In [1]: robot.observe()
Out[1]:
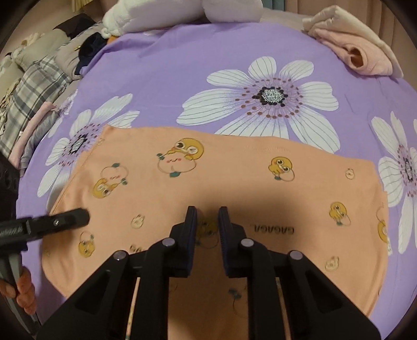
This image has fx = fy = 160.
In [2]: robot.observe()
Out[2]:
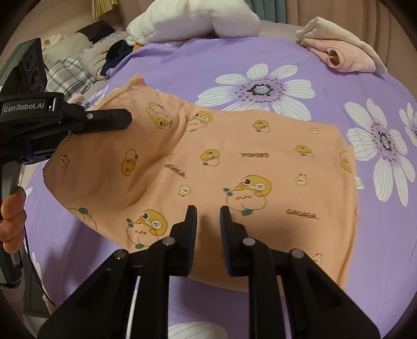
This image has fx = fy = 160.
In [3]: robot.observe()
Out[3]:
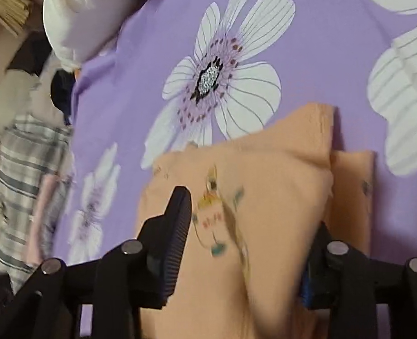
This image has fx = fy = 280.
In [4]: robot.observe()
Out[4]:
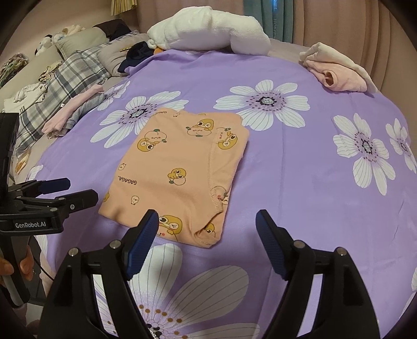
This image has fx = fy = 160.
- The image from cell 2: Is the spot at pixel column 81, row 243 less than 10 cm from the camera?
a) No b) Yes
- a
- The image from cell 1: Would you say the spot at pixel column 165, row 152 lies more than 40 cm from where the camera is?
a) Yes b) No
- b
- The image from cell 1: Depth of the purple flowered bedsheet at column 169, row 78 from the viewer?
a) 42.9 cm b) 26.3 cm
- b
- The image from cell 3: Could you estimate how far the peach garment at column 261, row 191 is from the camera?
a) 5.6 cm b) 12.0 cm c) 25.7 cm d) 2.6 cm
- b
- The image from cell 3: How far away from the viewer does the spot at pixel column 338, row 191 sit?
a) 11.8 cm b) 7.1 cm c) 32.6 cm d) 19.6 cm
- a
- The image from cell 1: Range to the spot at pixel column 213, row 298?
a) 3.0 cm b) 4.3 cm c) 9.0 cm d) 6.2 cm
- c
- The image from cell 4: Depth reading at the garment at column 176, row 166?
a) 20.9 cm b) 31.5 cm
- a
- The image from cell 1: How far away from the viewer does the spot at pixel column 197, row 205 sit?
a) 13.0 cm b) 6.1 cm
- a
